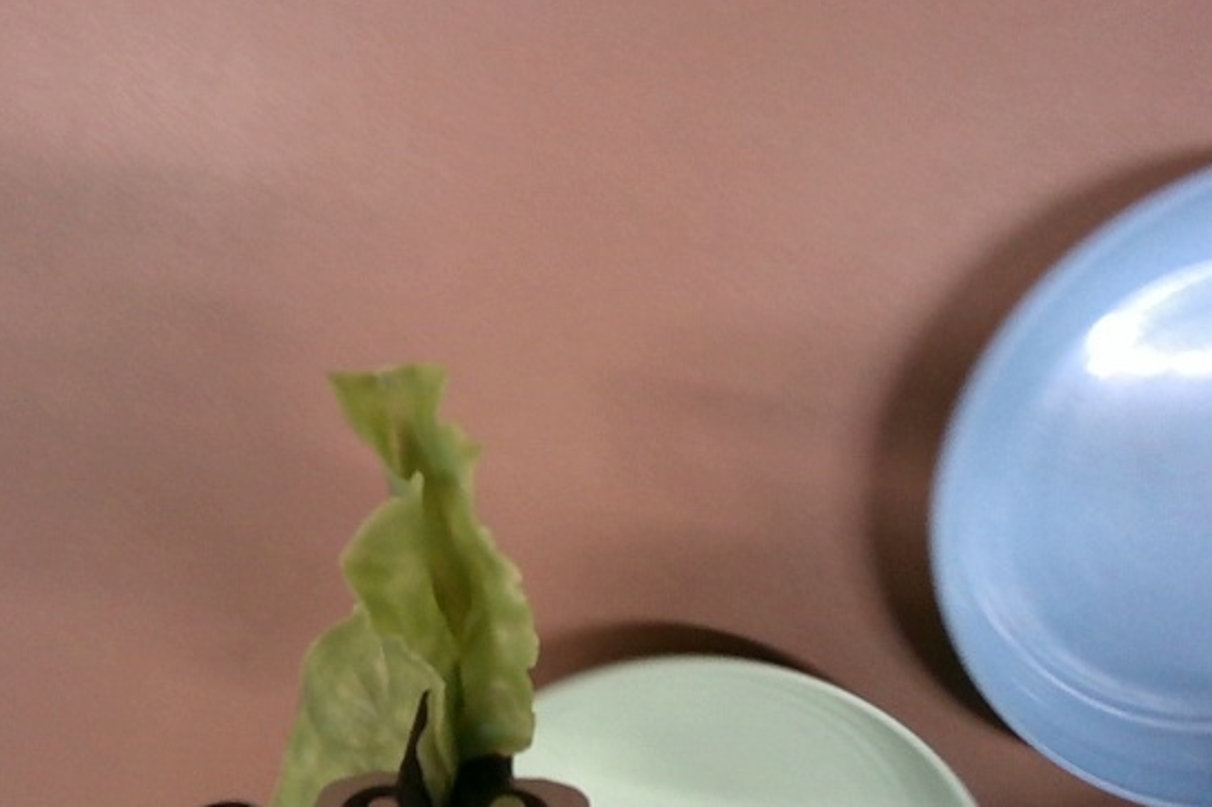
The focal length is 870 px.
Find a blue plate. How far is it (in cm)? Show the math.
Pixel: (1079, 483)
Endpoints: (1077, 250), (1077, 774)
Size in pixels = 774 - 250 = 524 px
Physical size ~ 15.8 cm
Depth = focal length * physical size / size in pixels = 870 * 15.8 / 524 = 26.2 cm
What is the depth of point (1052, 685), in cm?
26.9
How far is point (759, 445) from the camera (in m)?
0.275
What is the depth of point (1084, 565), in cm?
26.8
